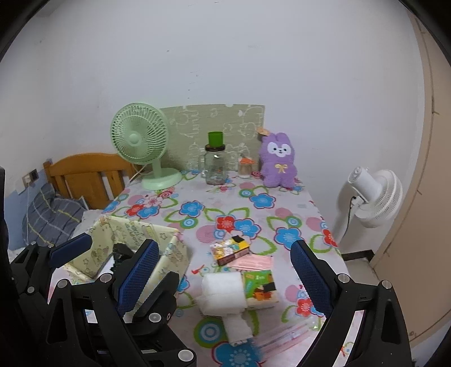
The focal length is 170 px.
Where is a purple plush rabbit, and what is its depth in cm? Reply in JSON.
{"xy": [279, 161], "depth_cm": 58.6}
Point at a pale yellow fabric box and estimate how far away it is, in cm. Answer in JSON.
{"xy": [175, 254], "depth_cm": 26.5}
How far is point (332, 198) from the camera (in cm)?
77.6
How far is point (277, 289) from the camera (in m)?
0.276
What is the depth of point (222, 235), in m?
0.407
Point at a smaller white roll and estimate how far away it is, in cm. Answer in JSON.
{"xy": [238, 327], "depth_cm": 20.4}
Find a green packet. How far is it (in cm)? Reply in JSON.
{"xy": [261, 286], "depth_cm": 26.5}
